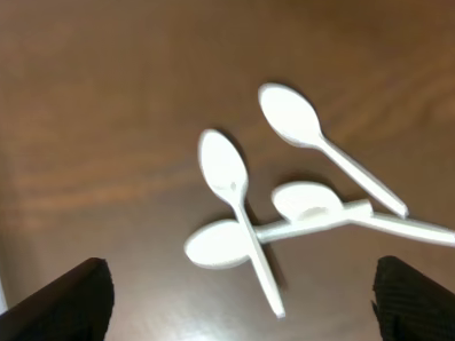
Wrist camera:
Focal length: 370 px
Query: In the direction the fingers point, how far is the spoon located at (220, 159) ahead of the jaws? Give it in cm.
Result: The spoon located at (220, 159) is 24.4 cm ahead.
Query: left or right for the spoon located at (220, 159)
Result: Left, I think.
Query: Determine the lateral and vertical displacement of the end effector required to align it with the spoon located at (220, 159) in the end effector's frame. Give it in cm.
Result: Move the gripper 1.6 cm left and 8.2 cm down.
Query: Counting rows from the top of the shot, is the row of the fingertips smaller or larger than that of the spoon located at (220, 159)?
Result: The row number is larger for the fingertips.
